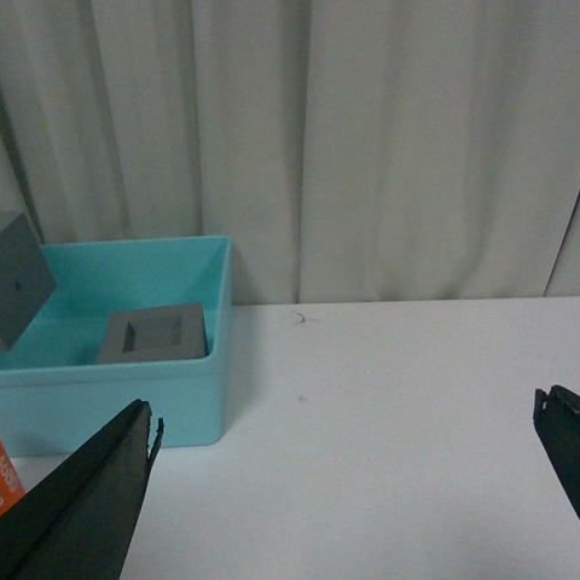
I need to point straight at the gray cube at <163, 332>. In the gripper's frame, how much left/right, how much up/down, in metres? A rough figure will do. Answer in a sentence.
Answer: It's 0.12 m left and 0.19 m down.
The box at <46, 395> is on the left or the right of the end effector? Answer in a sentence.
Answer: For the box at <46, 395>, it's left.
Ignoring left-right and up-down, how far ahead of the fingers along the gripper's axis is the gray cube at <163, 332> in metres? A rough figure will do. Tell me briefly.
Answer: Roughly 0.30 m.
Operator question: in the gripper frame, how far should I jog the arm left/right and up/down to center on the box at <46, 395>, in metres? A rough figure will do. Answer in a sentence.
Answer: The gripper should go 0.20 m left and 0.19 m down.
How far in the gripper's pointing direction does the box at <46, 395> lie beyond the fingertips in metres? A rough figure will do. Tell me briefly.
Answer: About 0.21 m along the axis.
